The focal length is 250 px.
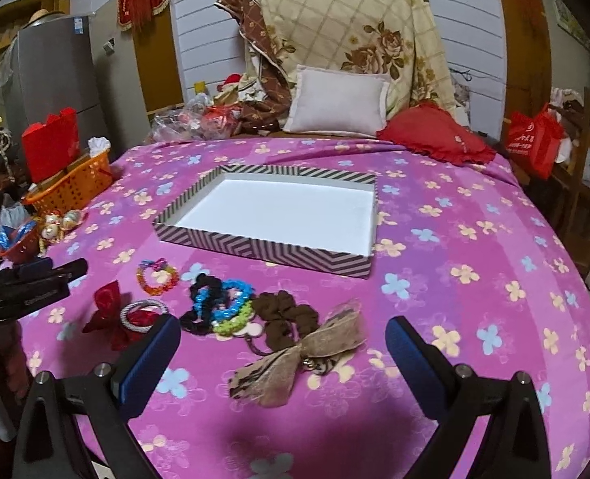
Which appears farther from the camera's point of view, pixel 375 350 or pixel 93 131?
pixel 93 131

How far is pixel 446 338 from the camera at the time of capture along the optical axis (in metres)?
0.211

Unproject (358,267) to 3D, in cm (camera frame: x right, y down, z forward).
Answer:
(7.3, 3.1, 27.6)

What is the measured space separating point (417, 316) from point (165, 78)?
1650 millimetres

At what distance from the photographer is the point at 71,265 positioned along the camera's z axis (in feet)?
0.575

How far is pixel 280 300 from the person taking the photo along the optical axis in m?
0.245

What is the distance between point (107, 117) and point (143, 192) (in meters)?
1.631

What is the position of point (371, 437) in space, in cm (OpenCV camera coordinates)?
(6.5, 15.9, 14.6)

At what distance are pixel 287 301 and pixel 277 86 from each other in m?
1.014

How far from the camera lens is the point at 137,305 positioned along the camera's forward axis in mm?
255

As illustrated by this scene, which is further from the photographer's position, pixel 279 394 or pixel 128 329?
pixel 128 329

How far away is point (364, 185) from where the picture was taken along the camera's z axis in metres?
0.444

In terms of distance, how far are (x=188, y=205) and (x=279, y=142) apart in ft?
1.256

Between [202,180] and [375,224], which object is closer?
[375,224]

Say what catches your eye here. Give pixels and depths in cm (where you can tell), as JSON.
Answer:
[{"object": "brown scrunchie", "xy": [287, 316], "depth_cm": 23.1}, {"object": "rainbow bead bracelet", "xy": [158, 277]}, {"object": "red bow", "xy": [107, 307], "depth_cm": 23.4}, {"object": "silver bangle", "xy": [142, 311]}, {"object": "striped box", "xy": [268, 252], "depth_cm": 30.4}, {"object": "tan ribbon bow", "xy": [300, 357], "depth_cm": 18.8}]

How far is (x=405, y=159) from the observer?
0.595 meters

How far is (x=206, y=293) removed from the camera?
0.252 meters

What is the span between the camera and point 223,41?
3.129ft
